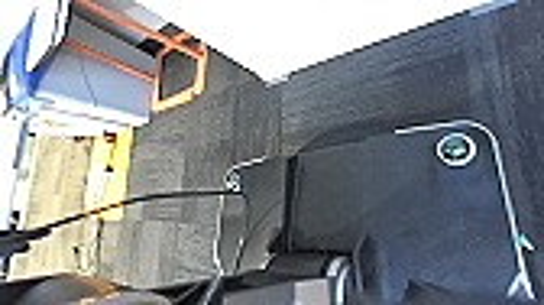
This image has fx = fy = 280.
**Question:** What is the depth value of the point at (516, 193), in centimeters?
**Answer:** Roughly 63.1 cm.

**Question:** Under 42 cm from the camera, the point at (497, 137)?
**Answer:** No.

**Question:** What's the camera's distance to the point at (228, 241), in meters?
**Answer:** Roughly 0.771 m.

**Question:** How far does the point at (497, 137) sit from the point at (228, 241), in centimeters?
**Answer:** Roughly 71.7 cm.

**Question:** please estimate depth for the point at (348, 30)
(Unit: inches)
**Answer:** Roughly 35.4 in.

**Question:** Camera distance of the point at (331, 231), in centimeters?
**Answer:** Roughly 61.7 cm.

